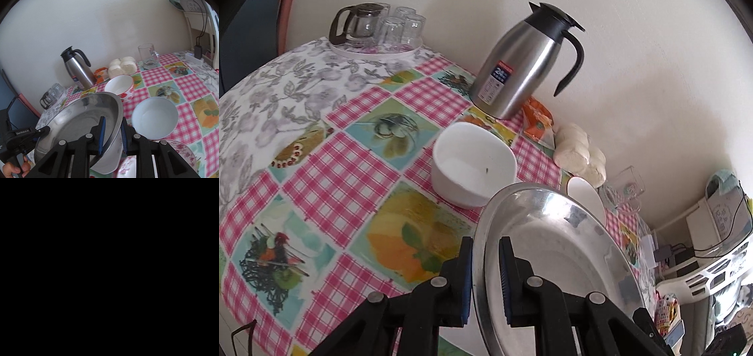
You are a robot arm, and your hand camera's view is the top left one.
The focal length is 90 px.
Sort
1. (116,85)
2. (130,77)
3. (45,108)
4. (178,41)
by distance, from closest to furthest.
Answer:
(130,77) → (116,85) → (178,41) → (45,108)

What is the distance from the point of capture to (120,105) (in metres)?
0.13

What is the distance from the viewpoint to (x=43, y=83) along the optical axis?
0.78 metres

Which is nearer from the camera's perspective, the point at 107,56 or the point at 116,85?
the point at 116,85

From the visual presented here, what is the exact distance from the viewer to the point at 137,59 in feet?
1.80

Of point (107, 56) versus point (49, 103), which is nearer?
point (107, 56)

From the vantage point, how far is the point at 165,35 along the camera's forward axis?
0.41 meters

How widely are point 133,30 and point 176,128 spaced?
21.16 inches

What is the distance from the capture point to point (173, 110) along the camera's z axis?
16.7cm

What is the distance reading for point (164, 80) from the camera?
30.5cm

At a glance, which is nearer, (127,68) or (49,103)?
(127,68)

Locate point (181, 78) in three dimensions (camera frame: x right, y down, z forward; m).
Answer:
(0.288, -0.048, 0.269)

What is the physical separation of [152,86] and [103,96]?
0.742 feet

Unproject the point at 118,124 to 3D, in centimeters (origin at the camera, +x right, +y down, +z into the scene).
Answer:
(1.1, 4.3, 10.3)

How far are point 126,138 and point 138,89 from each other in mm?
294

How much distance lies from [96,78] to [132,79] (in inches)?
11.43

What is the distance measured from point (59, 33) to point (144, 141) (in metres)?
0.73

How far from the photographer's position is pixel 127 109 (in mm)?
298

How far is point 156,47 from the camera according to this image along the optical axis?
0.47 metres

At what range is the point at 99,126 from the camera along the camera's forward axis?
92mm

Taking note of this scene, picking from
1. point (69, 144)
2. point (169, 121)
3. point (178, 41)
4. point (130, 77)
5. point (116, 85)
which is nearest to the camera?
point (69, 144)

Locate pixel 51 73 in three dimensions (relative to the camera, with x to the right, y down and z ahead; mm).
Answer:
(-543, -153, 692)

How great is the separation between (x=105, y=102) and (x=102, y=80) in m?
0.32
